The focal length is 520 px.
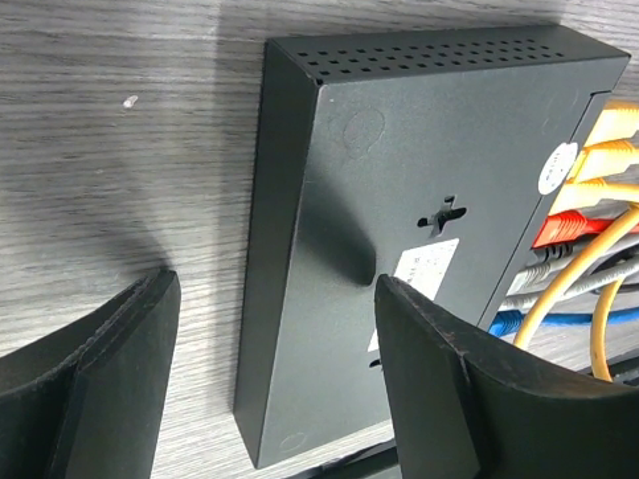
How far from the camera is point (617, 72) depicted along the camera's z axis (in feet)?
0.477

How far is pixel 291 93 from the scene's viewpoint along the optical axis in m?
0.111

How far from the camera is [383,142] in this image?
0.393 feet

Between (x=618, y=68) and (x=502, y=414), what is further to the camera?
(x=618, y=68)

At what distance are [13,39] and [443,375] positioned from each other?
0.099 meters

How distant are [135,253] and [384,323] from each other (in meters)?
0.069

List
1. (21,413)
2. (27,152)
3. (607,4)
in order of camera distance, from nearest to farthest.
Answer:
(21,413) → (27,152) → (607,4)

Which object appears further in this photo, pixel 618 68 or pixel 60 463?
pixel 618 68

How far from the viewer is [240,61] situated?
117 mm

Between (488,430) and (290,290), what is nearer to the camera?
(488,430)

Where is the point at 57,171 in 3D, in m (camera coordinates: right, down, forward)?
(-0.059, -0.015, 0.112)

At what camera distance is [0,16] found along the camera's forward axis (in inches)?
3.48

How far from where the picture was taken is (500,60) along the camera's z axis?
127mm

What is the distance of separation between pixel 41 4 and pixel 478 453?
10.5 cm

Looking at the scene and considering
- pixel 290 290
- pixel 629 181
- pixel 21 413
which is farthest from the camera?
pixel 629 181

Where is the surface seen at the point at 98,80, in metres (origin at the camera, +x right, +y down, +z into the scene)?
(-0.046, -0.033, 0.104)

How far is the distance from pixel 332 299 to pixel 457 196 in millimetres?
45

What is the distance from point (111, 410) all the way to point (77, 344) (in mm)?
13

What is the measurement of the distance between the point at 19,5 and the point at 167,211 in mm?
59

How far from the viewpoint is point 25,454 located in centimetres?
6.0

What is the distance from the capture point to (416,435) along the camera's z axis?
10.9cm

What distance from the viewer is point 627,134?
179mm

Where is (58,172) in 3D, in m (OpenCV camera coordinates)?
(-0.059, -0.015, 0.113)
